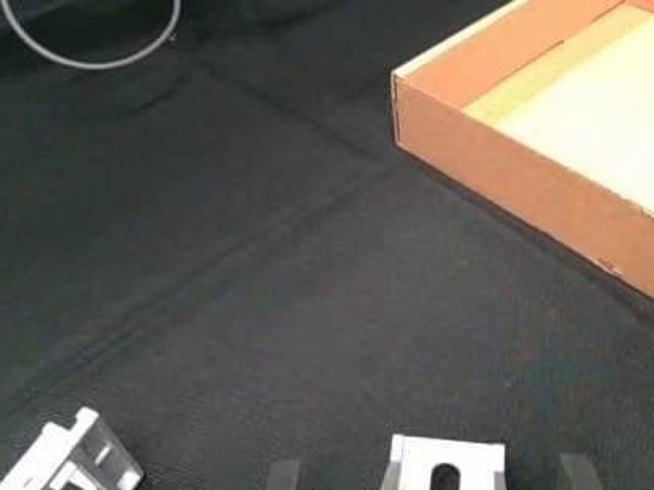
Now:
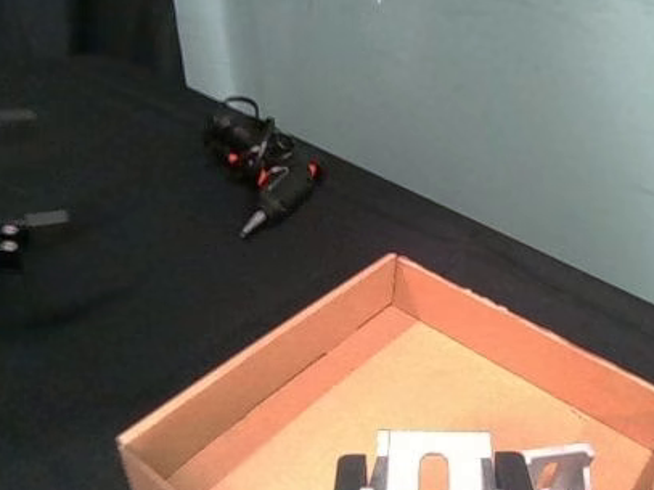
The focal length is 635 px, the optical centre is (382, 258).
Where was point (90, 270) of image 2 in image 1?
out of view
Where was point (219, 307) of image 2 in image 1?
[443, 9]
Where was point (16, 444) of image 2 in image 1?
[278, 110]
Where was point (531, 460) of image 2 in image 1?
out of view
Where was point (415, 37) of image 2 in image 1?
out of view
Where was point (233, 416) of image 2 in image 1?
[483, 86]
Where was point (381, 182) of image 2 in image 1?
out of view
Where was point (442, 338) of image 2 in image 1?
out of view
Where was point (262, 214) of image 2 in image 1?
out of view
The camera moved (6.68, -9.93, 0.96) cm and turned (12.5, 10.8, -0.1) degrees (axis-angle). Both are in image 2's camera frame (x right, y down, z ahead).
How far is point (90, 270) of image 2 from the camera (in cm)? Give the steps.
Same point in image 1: out of view, so can't triangulate
Depth ≈ 43.2 cm
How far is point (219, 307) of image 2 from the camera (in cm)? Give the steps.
Same point in image 1: (443, 9)
Lens distortion: small
Corrected for the turn = (443, 9) rotated by (-12.5, -10.8, 0.1) degrees = (323, 159)
Shift in y = 159 - 307 = -148 px
Pixels from centre = 159 - 258 = -99 px
Depth = (focal length * move down - pixels from centre * move ahead) / shift = (635 * (-9.93) - (-99) * 0.96) / (-148) = (-6305.55 - (-95.04)) / (-148) = -6210.51 / (-148) = 42.0 cm
